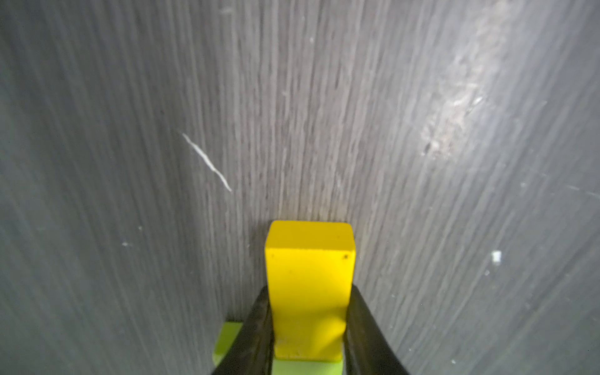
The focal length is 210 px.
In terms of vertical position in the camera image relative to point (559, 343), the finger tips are further up.
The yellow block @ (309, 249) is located 1.7 in from the end effector's fingertips.
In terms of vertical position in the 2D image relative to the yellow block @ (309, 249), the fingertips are further down.
